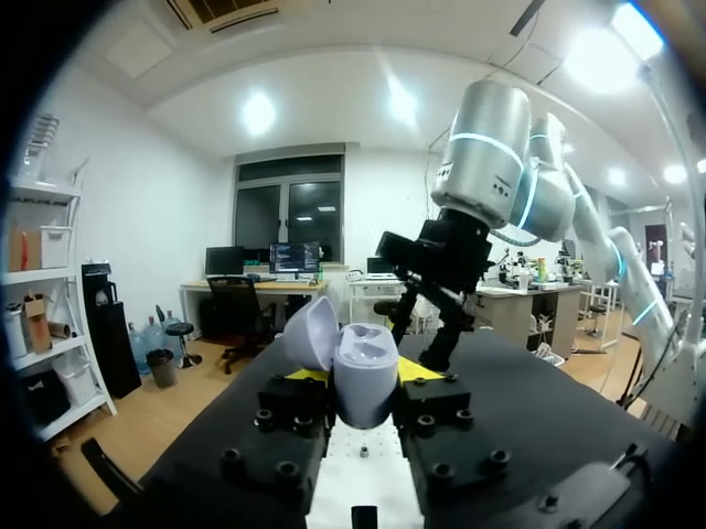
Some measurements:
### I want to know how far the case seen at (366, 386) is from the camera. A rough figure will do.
Approximately 3 in.

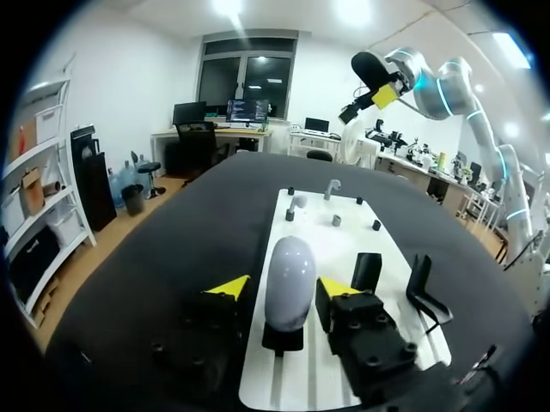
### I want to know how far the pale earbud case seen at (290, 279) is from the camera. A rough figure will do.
Approximately 3 in.

